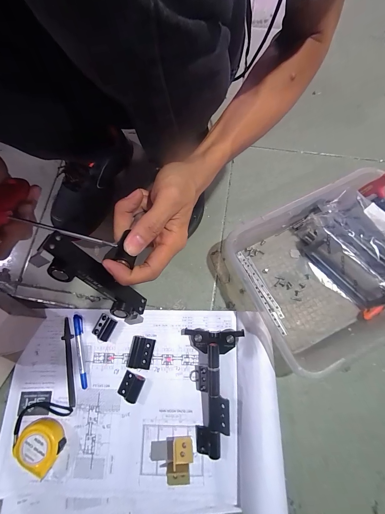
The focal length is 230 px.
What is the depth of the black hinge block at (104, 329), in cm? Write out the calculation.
Edges: (111, 316), (98, 339)
Real size ~ 5.1 cm
Size in pixels = sqrt((111 - 98)**2 + (339 - 316)**2) = 26 px
Distance from the camera = focal length * real size / size in pixels = 230 * 5.1 / 26 = 45.1 cm
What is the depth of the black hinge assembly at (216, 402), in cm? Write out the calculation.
Edges: (212, 331), (210, 459)
Real size ~ 21.9 cm
Size in pixels = sqrt((212 - 210)**2 + (459 - 331)**2) = 128 px
Distance from the camera = focal length * real size / size in pixels = 230 * 21.9 / 128 = 39.4 cm
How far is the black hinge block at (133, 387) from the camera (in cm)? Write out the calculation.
Edges: (137, 374), (125, 400)
Real size ~ 5.2 cm
Size in pixels = sqrt((137 - 125)**2 + (400 - 374)**2) = 29 px
Distance from the camera = focal length * real size / size in pixels = 230 * 5.2 / 29 = 41.2 cm
